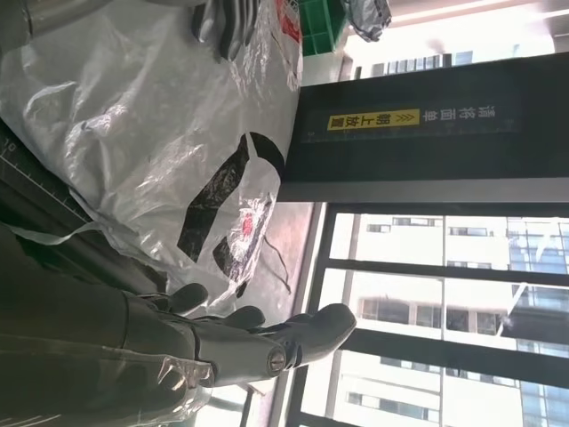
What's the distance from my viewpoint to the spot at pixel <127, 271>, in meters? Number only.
0.327
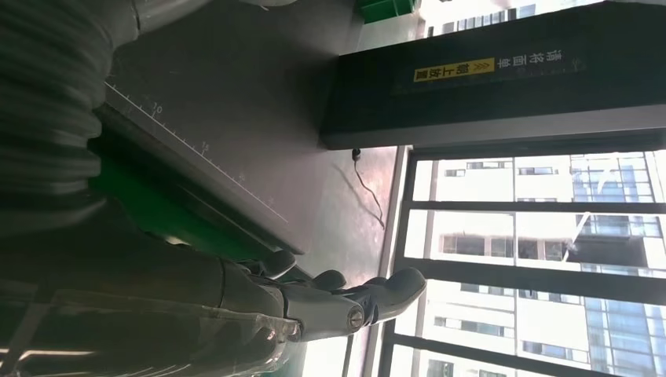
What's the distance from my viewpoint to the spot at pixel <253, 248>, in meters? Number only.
0.419
